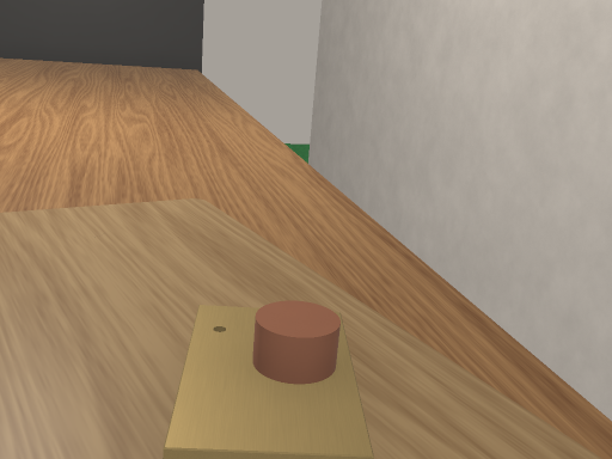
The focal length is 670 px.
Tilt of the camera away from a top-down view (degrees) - 72°
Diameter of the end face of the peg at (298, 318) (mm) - 36 mm
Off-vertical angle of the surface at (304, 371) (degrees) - 0°
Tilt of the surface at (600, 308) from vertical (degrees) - 0°
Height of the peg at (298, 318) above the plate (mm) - 21 mm
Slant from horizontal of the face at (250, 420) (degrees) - 0°
